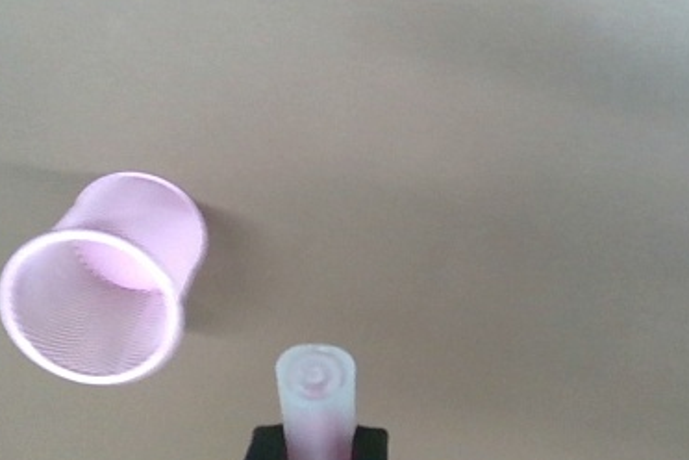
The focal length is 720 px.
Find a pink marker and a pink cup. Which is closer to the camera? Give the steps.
Pink marker: at (313, 373), depth ≈ 13.9 cm
Pink cup: at (91, 293), depth ≈ 44.0 cm
Depths: 13.9 < 44.0
Closer to the camera: pink marker
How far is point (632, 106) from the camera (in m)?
0.431
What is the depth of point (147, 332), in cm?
41.1
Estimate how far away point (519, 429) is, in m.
0.526
